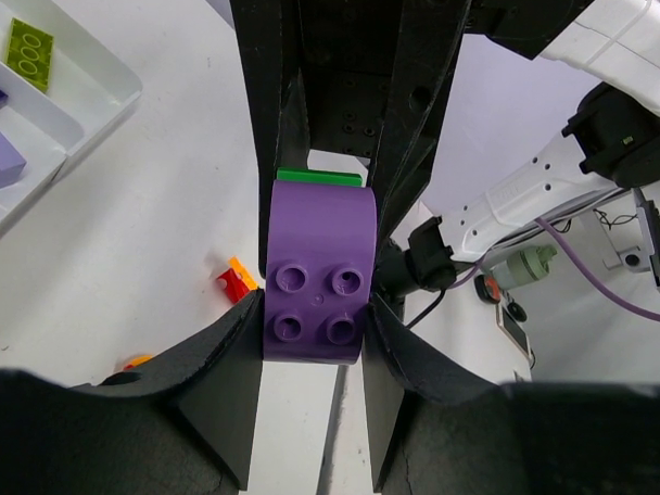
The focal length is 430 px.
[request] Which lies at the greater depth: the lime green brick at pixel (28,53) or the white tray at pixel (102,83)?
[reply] the white tray
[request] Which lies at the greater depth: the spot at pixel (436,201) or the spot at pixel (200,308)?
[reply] the spot at pixel (436,201)
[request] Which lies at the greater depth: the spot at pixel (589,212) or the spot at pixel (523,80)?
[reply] the spot at pixel (589,212)
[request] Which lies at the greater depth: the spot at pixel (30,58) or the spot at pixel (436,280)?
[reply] the spot at pixel (436,280)
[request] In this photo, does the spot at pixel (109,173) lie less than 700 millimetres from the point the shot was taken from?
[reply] yes
